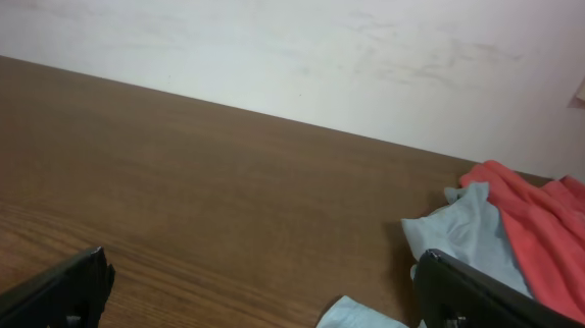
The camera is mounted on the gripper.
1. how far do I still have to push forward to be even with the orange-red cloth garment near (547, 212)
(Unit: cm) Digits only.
24.4
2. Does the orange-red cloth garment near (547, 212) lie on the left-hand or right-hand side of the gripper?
right
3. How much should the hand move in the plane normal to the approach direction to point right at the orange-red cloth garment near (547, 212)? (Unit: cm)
32.9 to the right; 15.9 down
